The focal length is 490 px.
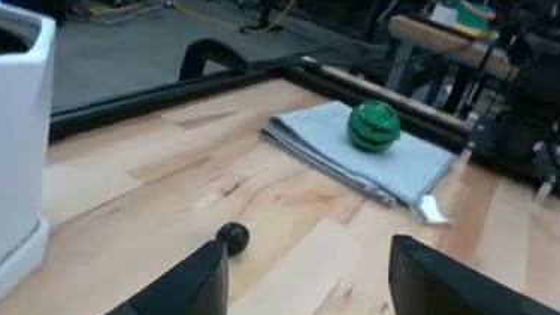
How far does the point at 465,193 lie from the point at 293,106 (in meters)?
0.250

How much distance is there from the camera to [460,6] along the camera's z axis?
86.07 inches

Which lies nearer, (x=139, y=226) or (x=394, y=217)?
(x=139, y=226)

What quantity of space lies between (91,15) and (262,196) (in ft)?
11.925

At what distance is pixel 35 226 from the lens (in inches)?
10.98

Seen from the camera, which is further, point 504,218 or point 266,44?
point 266,44

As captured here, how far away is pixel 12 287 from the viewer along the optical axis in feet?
0.862

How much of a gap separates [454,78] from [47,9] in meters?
2.644

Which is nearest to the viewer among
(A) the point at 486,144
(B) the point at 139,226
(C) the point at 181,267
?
(C) the point at 181,267

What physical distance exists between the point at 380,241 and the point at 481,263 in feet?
0.322

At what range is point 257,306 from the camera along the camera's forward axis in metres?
0.311

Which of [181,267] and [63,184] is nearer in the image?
[181,267]

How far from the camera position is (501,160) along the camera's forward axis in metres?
0.654

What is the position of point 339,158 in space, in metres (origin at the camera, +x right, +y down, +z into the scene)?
(0.065, 0.002, 0.533)

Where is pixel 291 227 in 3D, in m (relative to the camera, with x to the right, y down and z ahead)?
(0.010, 0.059, 0.405)

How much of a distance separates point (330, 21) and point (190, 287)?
412.6cm

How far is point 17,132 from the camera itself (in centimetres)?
21.7

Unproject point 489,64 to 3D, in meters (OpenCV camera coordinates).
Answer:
(0.779, -0.344, 1.845)

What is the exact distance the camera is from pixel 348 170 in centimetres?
51.6

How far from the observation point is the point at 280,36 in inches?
161.68

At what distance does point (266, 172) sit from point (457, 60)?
5.184 ft

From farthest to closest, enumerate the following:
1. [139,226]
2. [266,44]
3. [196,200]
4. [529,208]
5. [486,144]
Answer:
[266,44] → [486,144] → [529,208] → [196,200] → [139,226]

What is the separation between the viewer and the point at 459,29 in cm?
205.4
